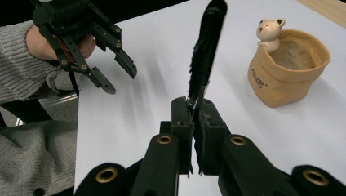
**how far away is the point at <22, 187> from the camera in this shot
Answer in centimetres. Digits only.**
27.3

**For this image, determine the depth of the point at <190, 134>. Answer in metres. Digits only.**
0.080

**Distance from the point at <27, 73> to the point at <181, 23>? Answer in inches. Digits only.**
12.8

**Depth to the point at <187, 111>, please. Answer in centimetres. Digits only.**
9.5

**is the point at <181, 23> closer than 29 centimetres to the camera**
No

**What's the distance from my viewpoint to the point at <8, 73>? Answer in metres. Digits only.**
0.290

